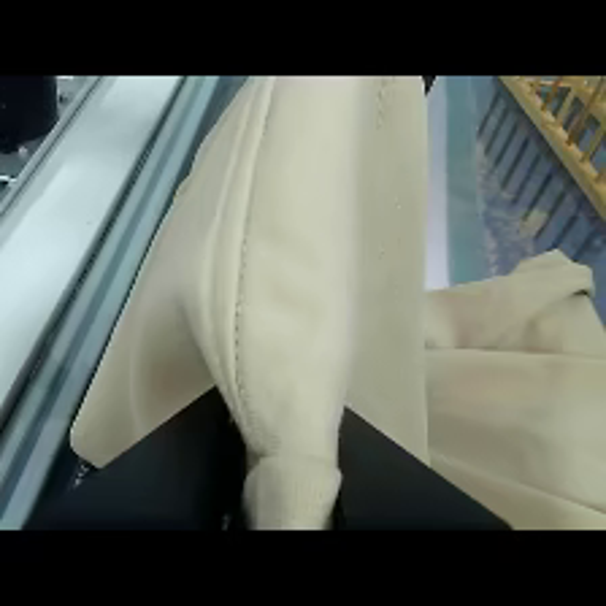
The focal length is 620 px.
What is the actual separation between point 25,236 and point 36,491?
0.23 meters

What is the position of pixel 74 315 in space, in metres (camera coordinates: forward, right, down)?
(0.464, -0.141, -0.015)

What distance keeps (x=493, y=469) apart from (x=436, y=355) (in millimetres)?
98

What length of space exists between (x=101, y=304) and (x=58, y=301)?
3.2 cm

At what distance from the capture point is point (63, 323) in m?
0.46

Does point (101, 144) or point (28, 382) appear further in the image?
point (101, 144)

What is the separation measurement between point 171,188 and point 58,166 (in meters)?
0.11

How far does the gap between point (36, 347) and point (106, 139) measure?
0.28m

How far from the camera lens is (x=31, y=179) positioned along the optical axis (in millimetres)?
556

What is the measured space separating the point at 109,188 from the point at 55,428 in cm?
25.9

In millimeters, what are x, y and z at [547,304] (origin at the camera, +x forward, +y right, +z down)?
(466, 213, -23)

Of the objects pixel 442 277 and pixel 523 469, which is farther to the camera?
pixel 442 277

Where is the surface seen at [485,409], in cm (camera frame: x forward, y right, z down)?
(41.4, 14.9, 5.0)

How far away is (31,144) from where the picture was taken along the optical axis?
0.57 meters

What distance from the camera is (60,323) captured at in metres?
0.46

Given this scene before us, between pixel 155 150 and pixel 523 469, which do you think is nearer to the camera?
pixel 523 469

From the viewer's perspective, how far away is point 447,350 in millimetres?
456

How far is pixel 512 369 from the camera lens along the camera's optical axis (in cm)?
43.5

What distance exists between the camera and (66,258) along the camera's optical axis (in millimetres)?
500

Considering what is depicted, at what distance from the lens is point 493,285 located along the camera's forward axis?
0.48 metres

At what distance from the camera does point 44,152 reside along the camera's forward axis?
573 millimetres
